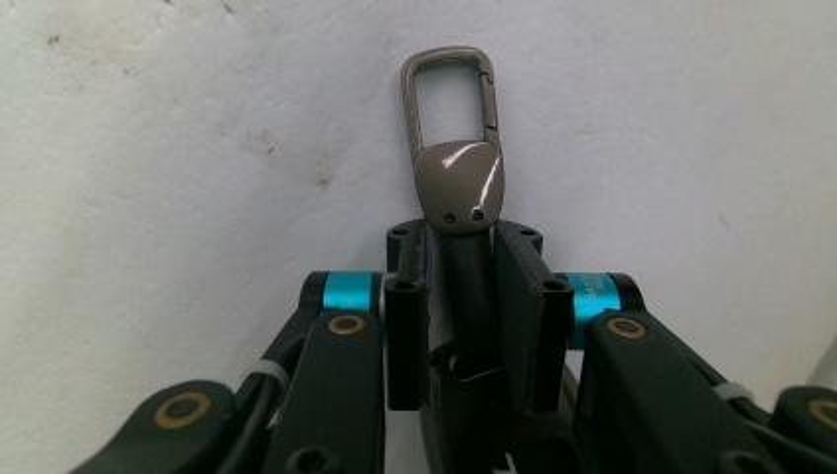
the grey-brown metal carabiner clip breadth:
20 mm.
